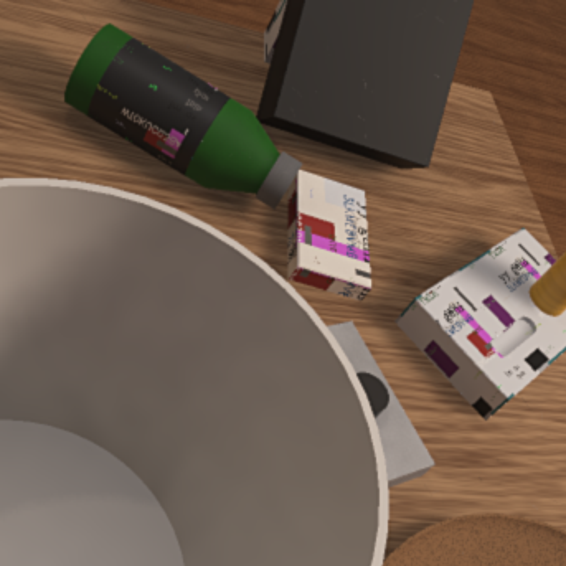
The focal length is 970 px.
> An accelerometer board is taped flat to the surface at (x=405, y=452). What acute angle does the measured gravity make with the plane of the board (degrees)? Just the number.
90
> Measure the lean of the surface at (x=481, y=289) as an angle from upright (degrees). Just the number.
90
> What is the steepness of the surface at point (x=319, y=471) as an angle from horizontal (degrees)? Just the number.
83
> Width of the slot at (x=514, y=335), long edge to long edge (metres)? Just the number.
0.012
